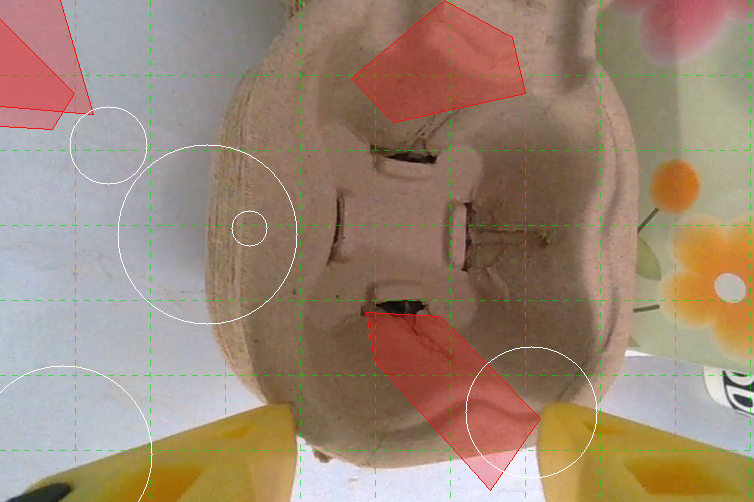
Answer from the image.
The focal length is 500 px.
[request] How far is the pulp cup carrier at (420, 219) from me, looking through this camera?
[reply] 15.1 cm
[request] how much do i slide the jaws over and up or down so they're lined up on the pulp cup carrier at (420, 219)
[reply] Right by 0.2 cm / up by 1.3 cm
